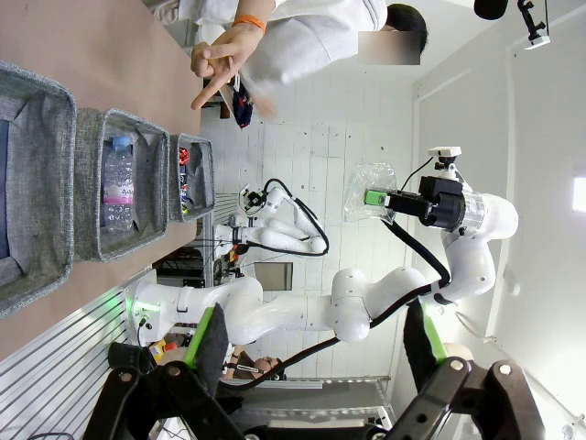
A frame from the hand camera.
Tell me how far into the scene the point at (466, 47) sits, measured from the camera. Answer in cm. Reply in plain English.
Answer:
The range from the camera to the point at (466, 47) is 231.0 centimeters.
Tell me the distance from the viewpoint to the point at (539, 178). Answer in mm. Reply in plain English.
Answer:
The z-distance from the camera to the point at (539, 178) is 1615 millimeters.
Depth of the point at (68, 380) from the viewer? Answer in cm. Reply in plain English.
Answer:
In this image, the depth of the point at (68, 380) is roughly 54.4 centimeters.
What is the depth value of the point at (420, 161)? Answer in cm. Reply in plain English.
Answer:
The point at (420, 161) has a depth from the camera of 341.0 centimeters.
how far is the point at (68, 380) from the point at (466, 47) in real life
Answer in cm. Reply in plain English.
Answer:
The point at (466, 47) and the point at (68, 380) are 324.2 centimeters apart.
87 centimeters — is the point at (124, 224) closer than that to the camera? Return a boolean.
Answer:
true
